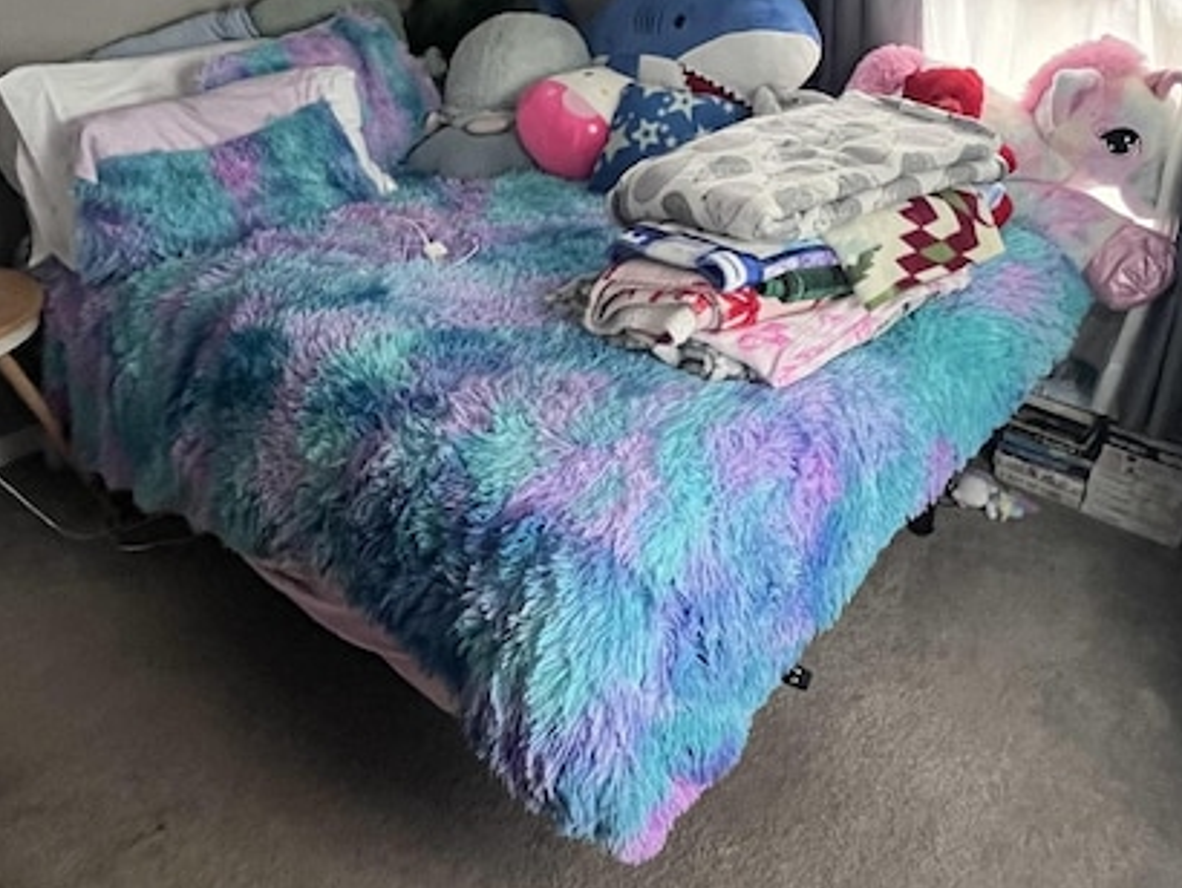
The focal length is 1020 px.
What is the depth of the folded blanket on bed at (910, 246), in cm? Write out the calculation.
Edge pixels: (839, 264), (1009, 200)
True span ~ 32.3 cm
Span in the image = sqrt((1009 - 839)**2 + (264 - 200)**2) = 182 px
Distance = focal length * true span / span in the image = 1020 * 32.3 / 182 = 181.0 cm
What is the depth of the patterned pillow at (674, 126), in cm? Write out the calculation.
Edge pixels: (591, 186), (747, 103)
True span ~ 41.4 cm
Span in the image = sqrt((747 - 591)**2 + (186 - 103)**2) = 177 px
Distance = focal length * true span / span in the image = 1020 * 41.4 / 177 = 238.6 cm
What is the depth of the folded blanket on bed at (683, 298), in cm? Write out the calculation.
Edge pixels: (599, 274), (776, 315)
True span ~ 29.1 cm
Span in the image = sqrt((776 - 599)**2 + (315 - 274)**2) = 182 px
Distance = focal length * true span / span in the image = 1020 * 29.1 / 182 = 163.1 cm
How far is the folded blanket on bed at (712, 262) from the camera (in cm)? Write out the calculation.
Edge pixels: (610, 251), (841, 274)
True span ~ 38.1 cm
Span in the image = sqrt((841 - 610)**2 + (274 - 251)**2) = 232 px
Distance = focal length * true span / span in the image = 1020 * 38.1 / 232 = 167.5 cm
